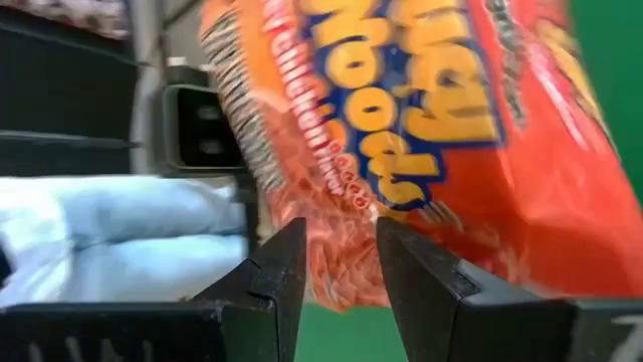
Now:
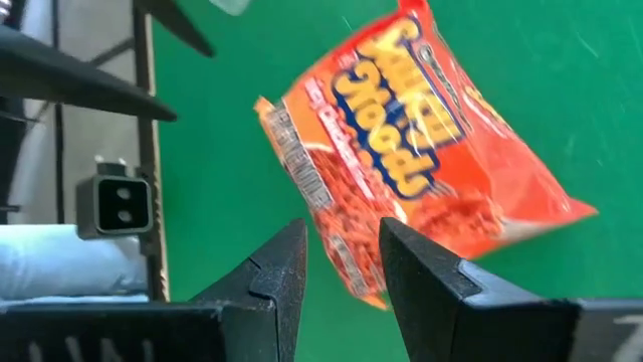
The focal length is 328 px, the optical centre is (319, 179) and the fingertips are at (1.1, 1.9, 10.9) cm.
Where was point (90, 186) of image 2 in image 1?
[158, 100]
